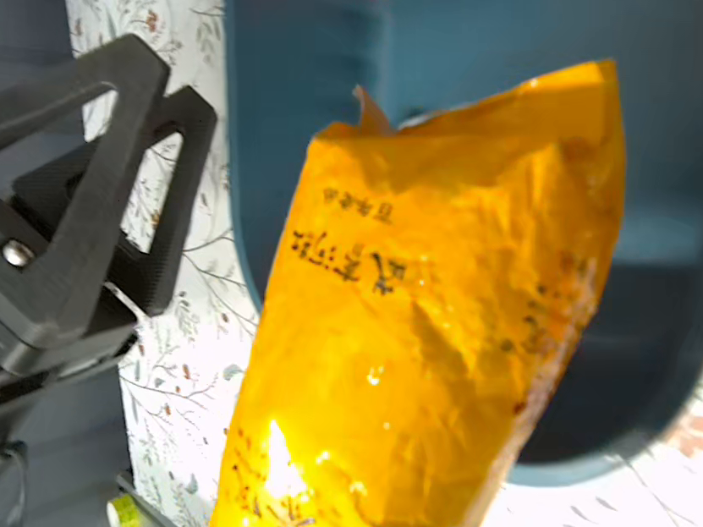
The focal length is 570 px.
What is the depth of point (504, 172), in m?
0.079
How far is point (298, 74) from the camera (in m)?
0.201
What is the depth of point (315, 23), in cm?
20.1
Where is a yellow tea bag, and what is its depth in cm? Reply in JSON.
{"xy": [426, 338], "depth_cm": 8.0}
